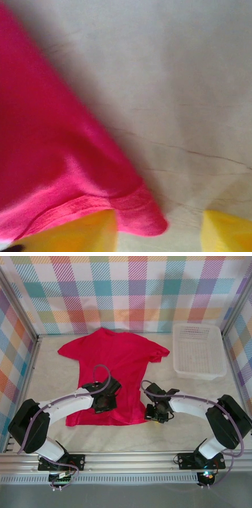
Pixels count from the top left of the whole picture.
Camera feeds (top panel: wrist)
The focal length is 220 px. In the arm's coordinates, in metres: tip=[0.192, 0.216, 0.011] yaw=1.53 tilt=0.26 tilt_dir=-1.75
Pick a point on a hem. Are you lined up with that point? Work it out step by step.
Hem: at (140, 212)
Going straight down, the gripper lands at: (157, 220)
Error right in the image ≈ -0.005 m
Error up in the image ≈ 0.008 m
Image right, in the arm's axes = (cos(yaw), sin(yaw)) = (cos(1.53), sin(1.53)) = (0.041, 0.999)
Image up, in the arm's axes = (-sin(yaw), cos(yaw)) = (-0.999, 0.041)
Move = error right * image right + error up * image up = -0.005 * (0.041, 0.999) + 0.008 * (-0.999, 0.041) = (-0.008, -0.005) m
Target = tip + move = (0.192, 0.216) + (-0.008, -0.005) = (0.184, 0.211) m
Distance to move = sqrt((-0.008)^2 + (-0.005)^2) = 0.009 m
Lined up (within 0.02 m)? 0.009 < 0.02, so yes
